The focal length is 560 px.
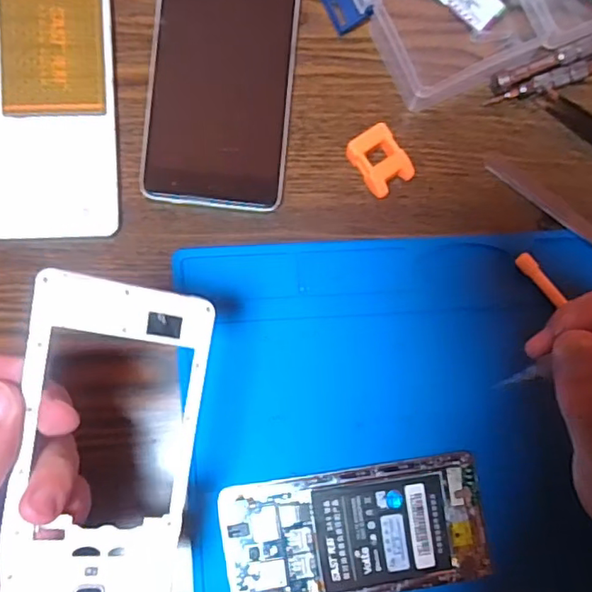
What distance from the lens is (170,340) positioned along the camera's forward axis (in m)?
0.231

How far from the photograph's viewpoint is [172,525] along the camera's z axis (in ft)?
0.747

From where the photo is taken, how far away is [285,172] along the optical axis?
1.078ft

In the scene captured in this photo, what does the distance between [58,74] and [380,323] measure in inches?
8.77

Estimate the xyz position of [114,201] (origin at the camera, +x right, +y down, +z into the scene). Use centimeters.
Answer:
(-9.9, -4.9, 32.0)

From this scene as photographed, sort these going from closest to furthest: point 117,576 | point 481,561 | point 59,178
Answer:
1. point 117,576
2. point 481,561
3. point 59,178

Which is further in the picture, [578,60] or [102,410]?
[578,60]

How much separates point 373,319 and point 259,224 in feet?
0.276

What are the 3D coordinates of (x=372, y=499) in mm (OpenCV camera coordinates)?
(42, 113, 293)

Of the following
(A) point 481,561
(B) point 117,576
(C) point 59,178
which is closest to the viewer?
(B) point 117,576

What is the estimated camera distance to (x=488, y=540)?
0.958 feet

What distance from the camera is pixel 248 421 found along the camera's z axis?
303 millimetres

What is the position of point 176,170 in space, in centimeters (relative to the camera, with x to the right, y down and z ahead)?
(-6.5, -6.6, 32.2)

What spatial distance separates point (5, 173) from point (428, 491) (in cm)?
28.9

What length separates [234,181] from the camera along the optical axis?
0.322 meters

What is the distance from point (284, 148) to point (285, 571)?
9.15 inches

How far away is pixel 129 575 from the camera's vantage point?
22.0 cm

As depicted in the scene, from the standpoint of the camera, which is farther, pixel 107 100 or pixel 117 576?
pixel 107 100

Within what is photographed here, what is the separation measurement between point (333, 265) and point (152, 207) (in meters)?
0.106

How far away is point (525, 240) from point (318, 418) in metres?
0.156

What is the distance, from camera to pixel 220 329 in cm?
31.0

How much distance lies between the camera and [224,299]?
314 mm

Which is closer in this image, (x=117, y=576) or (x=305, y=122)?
(x=117, y=576)
